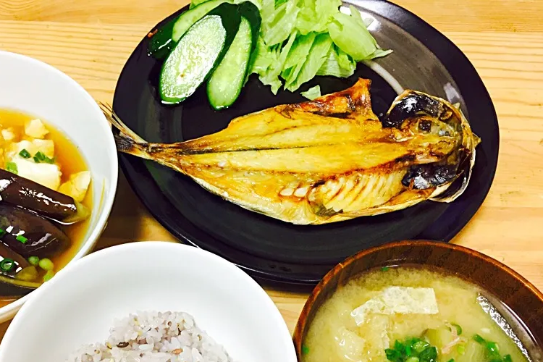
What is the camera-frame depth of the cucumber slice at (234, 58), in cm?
40.7
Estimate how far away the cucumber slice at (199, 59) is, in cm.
40.6
